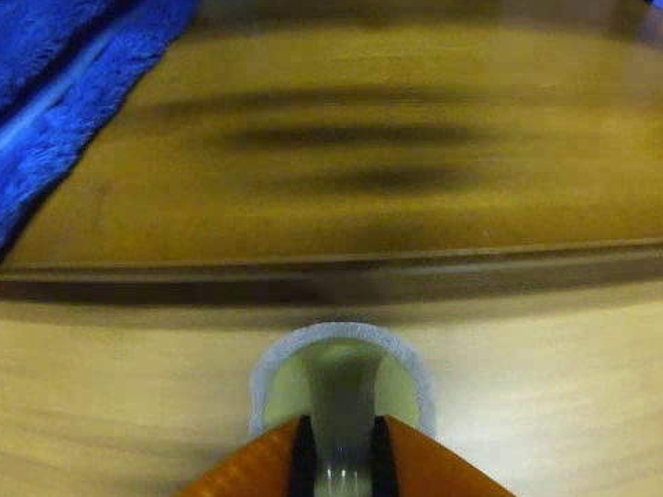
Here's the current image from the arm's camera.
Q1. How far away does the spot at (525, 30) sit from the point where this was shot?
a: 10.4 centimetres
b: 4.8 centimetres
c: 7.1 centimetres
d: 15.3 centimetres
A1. d: 15.3 centimetres

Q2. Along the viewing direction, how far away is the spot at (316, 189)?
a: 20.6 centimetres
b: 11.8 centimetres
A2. b: 11.8 centimetres

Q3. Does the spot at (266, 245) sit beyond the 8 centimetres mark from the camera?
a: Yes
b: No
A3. a: Yes

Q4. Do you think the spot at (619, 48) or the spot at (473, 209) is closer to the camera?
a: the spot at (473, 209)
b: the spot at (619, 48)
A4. a: the spot at (473, 209)

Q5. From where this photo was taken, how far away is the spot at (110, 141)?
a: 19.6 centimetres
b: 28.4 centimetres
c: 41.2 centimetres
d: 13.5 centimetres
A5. d: 13.5 centimetres

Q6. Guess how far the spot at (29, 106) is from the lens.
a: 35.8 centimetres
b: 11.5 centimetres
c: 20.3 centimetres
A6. b: 11.5 centimetres

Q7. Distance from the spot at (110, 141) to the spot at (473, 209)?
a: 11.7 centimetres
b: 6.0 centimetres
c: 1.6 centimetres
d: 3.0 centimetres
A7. a: 11.7 centimetres

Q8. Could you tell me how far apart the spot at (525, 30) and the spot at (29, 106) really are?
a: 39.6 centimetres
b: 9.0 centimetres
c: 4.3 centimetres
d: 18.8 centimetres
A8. d: 18.8 centimetres

